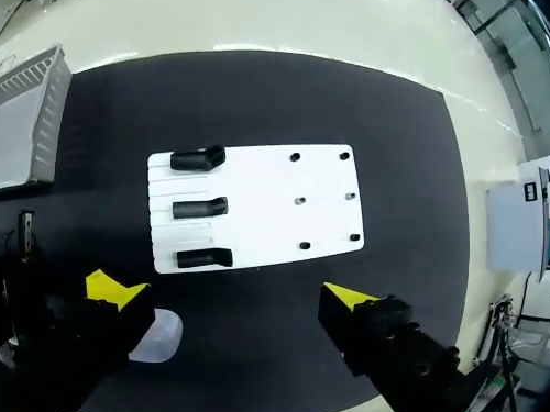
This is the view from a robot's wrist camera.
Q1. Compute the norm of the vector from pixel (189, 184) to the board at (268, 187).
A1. roughly 10.3cm

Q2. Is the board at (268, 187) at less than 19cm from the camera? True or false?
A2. false

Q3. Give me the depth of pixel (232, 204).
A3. roughly 29.4cm

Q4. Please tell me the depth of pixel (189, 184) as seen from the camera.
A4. roughly 28.3cm

